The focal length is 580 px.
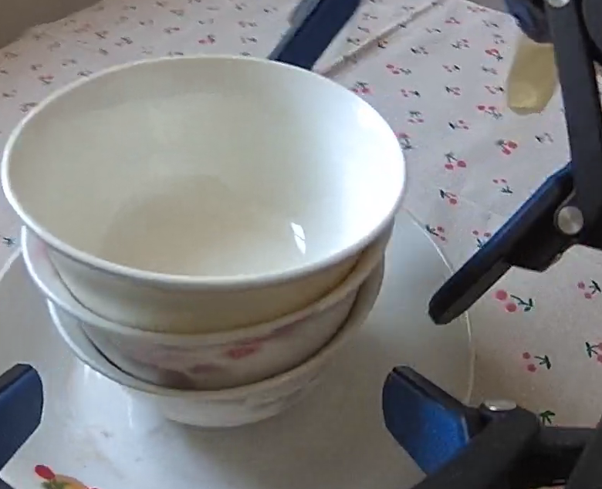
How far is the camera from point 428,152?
33.4 cm

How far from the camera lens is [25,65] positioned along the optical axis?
17.45 inches

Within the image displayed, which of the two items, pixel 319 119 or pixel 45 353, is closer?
pixel 319 119

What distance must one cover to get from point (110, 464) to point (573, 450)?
0.508 ft

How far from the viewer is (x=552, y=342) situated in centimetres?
23.8

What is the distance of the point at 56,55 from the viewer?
450 mm

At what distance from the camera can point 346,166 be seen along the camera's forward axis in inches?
6.37

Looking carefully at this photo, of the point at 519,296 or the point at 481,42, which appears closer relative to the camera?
the point at 519,296

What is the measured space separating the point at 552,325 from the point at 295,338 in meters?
0.16

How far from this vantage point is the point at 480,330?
0.805 ft

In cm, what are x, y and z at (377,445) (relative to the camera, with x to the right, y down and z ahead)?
(2.7, 6.7, 18.4)

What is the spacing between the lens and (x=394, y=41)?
0.44 meters

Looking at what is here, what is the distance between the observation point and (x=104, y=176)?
156 millimetres

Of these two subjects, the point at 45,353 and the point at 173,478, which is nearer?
the point at 173,478

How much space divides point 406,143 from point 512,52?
167 mm

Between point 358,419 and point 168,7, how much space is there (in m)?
0.46

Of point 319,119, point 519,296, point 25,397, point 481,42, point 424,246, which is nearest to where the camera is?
point 25,397

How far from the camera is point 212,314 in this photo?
0.402 ft

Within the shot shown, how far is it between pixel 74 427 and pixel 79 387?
0.02m

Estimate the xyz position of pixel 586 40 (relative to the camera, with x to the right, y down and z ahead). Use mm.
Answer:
(78, -53, 133)

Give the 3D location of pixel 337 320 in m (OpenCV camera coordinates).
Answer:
(0.010, 0.020, 0.152)

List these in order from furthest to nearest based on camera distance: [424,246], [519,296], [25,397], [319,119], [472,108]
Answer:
[472,108] → [519,296] → [424,246] → [319,119] → [25,397]

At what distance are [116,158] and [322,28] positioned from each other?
0.09m
